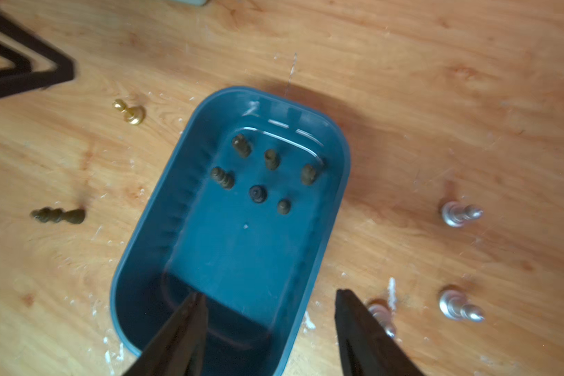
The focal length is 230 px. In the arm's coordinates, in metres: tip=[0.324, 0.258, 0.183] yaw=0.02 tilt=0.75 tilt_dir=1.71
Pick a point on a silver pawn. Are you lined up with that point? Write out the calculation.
Silver pawn: at (455, 213)
Going straight down, the gripper lands at: (289, 266)
Offset right in the picture ≈ 0.173 m
Offset up in the picture ≈ 0.051 m
Picture right, in the arm's axes = (cos(yaw), sin(yaw)) = (cos(0.02), sin(0.02)) = (1.000, 0.020)
Picture up, in the arm's axes = (-sin(yaw), cos(yaw)) = (-0.020, 1.000)
Move = offset right × picture right + offset up × picture up = 0.173 × (1.000, 0.020) + 0.051 × (-0.020, 1.000) = (0.172, 0.054) m
New position = tip + move = (0.324, 0.258) + (0.172, 0.054) = (0.496, 0.312) m
Length of the move = √(0.172² + 0.054²) = 0.180 m
Lined up (within 0.02 m)? 0.180 ≥ 0.02, so no
